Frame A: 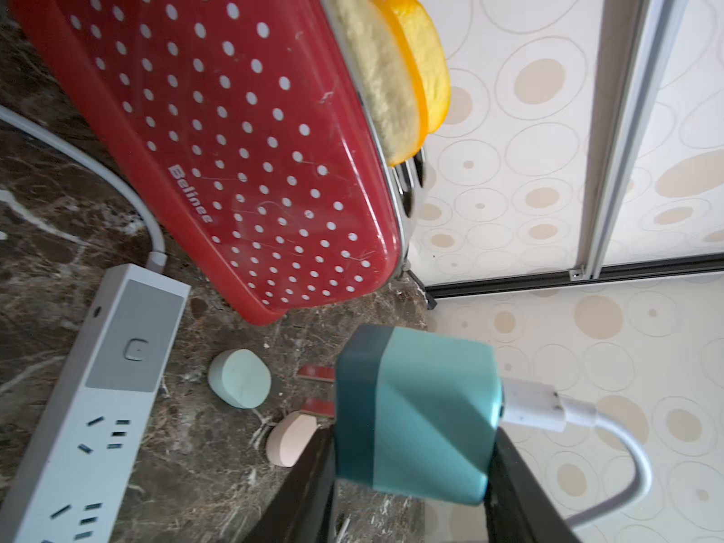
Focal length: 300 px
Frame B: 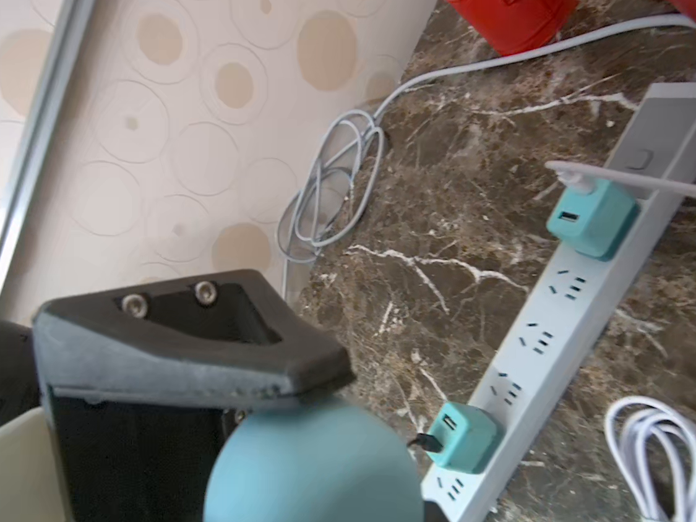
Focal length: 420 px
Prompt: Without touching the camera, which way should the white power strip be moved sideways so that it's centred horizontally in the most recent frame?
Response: left

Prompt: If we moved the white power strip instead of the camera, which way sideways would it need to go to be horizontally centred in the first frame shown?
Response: right

